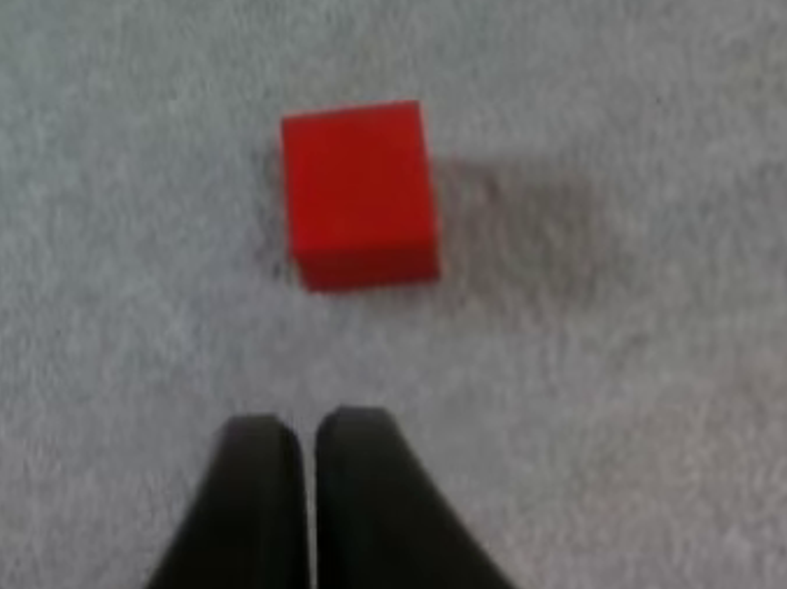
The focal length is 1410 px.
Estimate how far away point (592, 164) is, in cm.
41.0
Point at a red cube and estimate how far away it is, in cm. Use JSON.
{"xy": [362, 213], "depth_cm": 37.5}
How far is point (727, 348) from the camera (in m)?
0.383
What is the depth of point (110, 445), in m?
0.405
